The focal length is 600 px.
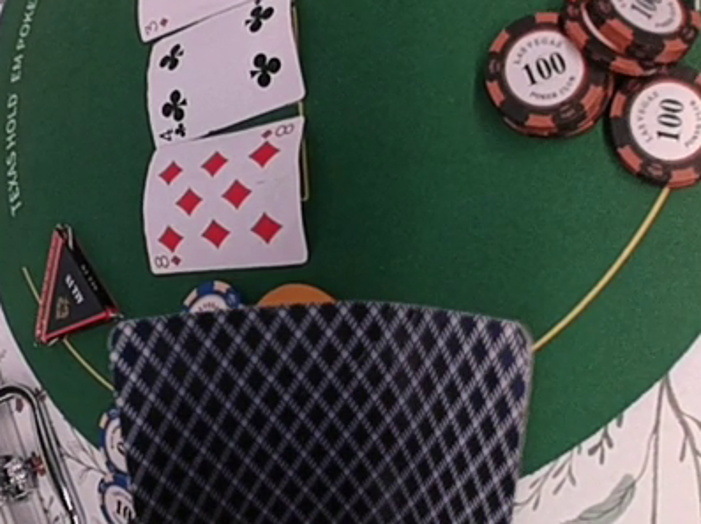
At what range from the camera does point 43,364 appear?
307 millimetres

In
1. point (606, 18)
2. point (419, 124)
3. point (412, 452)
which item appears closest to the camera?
point (412, 452)

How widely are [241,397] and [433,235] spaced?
14.1 centimetres

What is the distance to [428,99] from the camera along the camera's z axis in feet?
0.703

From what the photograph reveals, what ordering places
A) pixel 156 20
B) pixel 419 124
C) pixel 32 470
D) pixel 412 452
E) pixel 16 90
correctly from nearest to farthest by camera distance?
pixel 412 452 → pixel 419 124 → pixel 156 20 → pixel 32 470 → pixel 16 90

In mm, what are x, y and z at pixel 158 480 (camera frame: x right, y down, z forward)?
(-26, 31, 77)

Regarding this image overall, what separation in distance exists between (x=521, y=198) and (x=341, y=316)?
0.444 feet

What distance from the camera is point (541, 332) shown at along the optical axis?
191 mm

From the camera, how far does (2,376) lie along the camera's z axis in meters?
0.331

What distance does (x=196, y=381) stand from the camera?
0.078 meters

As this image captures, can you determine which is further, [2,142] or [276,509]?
[2,142]

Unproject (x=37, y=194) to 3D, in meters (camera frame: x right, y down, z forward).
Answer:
(-0.184, -0.039, 0.320)

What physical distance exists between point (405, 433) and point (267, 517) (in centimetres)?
2.3

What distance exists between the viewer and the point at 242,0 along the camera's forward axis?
25.6 centimetres

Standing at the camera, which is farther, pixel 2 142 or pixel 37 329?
pixel 2 142

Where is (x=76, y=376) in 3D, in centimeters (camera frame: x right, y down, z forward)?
(-14.4, 6.2, 29.2)

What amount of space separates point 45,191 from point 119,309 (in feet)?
0.324

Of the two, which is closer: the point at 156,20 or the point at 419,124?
the point at 419,124

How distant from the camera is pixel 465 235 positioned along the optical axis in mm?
205

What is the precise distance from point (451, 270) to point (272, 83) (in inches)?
4.30

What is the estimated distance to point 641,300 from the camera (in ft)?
0.579

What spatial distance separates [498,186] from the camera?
201 millimetres

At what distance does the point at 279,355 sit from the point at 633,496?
0.153m
